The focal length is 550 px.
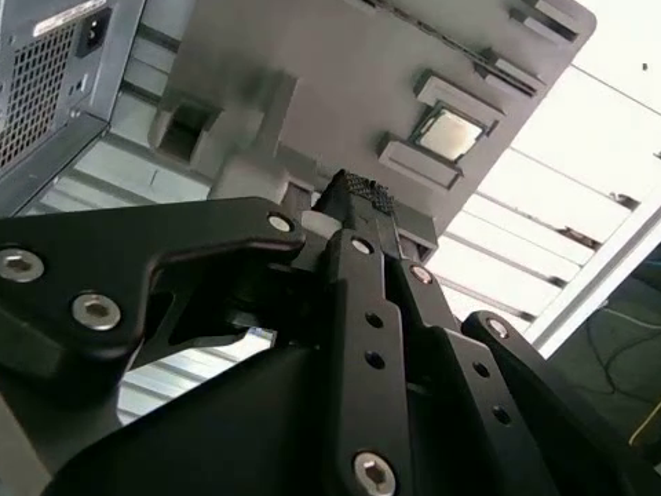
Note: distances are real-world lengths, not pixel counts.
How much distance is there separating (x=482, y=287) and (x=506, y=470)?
37.6 cm

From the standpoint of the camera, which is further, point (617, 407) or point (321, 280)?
point (617, 407)

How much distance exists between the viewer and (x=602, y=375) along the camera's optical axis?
64.72 inches

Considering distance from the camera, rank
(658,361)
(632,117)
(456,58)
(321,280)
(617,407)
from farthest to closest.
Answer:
1. (617,407)
2. (658,361)
3. (632,117)
4. (456,58)
5. (321,280)

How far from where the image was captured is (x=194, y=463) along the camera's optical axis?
0.065 meters

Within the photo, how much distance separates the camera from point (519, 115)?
354 millimetres

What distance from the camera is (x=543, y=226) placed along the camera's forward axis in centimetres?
40.8

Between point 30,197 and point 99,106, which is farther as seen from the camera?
point 99,106

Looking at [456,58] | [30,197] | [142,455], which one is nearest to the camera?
[142,455]

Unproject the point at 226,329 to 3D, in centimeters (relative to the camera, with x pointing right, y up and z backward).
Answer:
(-2.2, -1.7, -11.7)

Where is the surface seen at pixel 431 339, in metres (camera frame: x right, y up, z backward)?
(0.020, -0.018, -0.107)

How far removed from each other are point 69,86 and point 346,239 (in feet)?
0.810

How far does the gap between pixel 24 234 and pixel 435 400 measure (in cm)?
7.2

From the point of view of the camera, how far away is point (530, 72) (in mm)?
336

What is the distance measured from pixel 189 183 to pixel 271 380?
330mm

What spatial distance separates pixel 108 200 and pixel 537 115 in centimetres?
31.1

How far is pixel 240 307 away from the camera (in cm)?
11.6

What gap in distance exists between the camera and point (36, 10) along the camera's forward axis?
7.47 inches

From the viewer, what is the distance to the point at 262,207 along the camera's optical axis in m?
0.122

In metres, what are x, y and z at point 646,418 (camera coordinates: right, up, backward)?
(1.006, -0.541, -1.750)

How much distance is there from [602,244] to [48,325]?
0.425 m

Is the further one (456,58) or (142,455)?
(456,58)

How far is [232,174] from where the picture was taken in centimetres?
22.8
